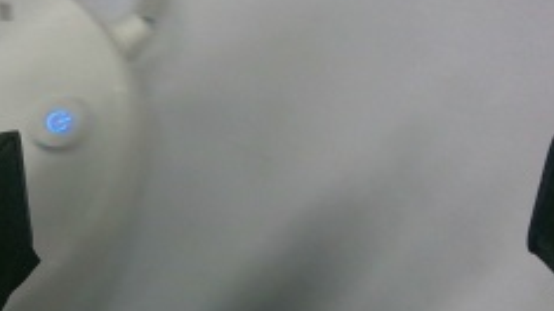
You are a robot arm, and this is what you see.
Quick check: the round button located at x=60, y=126 wider than 3 centimeters?
No.
What's the camera's distance to the round button located at x=60, y=126?
14.1 centimeters.
